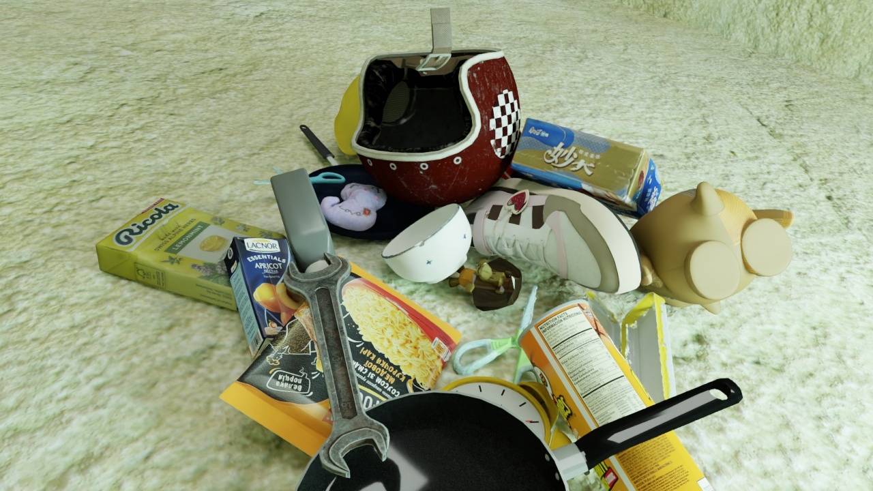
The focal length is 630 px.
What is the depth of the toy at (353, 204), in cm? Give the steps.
Endpoints: (320, 203), (385, 203)
Real size: about 8.7 cm
Size in pixels = 385 - 320 = 65 px
Distance from the camera = focal length * real size / size in pixels = 630 * 8.7 / 65 = 84.3 cm
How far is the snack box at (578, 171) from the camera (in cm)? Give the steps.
Endpoints: (518, 143), (661, 190)
Real size: about 20.2 cm
Size in pixels = sqrt((661 - 518)^2 + (190 - 143)^2) = 151 px
Distance from the camera = focal length * real size / size in pixels = 630 * 20.2 / 151 = 84.3 cm
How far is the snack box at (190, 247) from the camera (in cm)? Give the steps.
Endpoints: (96, 251), (283, 236)
Real size: about 21.8 cm
Size in pixels = sqrt((283 - 96)^2 + (251 - 236)^2) = 188 px
Distance from the camera = focal length * real size / size in pixels = 630 * 21.8 / 188 = 73.1 cm
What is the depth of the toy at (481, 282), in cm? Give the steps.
Endpoints: (448, 282), (522, 282)
Real size: about 8.8 cm
Size in pixels = 522 - 448 = 74 px
Distance from the camera = focal length * real size / size in pixels = 630 * 8.8 / 74 = 74.9 cm
